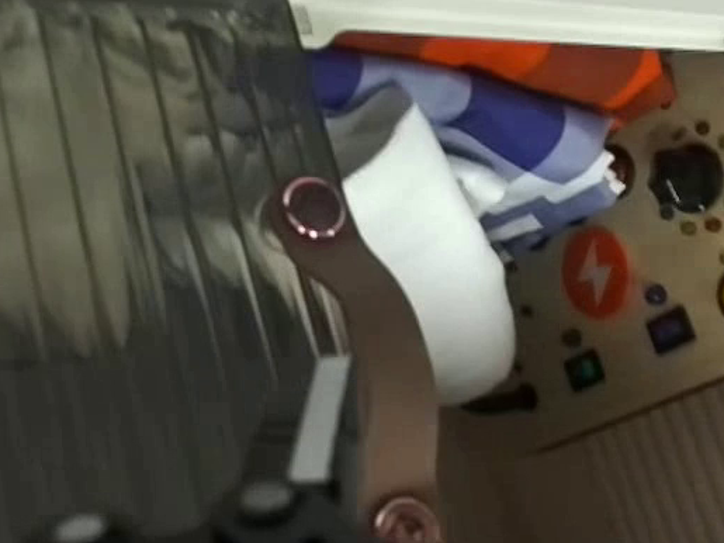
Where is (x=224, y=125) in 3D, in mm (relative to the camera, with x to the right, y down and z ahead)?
(-32, -34, 249)

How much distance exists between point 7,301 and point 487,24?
16.6cm

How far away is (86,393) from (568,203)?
0.26 m

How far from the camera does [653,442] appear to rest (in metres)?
0.45

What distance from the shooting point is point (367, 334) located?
237 mm

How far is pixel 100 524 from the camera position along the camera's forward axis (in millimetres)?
112

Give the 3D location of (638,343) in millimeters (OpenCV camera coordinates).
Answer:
(120, 31, 438)

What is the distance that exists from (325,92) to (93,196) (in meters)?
0.11

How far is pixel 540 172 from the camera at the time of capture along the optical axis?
39.1 cm

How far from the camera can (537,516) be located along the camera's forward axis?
1.647 ft

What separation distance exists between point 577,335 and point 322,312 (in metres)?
0.24

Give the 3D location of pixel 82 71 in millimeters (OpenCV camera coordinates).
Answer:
(-61, -44, 235)

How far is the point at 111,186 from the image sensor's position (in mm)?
231

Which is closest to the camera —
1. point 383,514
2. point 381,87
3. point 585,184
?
point 383,514

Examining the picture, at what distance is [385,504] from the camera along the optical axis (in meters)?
0.22

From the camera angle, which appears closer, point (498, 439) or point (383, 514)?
point (383, 514)

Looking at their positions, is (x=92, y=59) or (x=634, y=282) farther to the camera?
(x=634, y=282)

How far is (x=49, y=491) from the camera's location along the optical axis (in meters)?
0.20

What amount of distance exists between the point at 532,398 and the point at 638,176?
124mm

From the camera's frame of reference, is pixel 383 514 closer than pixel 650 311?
Yes

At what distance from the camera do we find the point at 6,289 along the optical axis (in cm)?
21.4

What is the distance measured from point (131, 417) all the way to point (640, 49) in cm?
23.8

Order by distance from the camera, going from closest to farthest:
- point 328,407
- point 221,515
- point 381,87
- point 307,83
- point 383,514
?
point 221,515, point 328,407, point 383,514, point 307,83, point 381,87
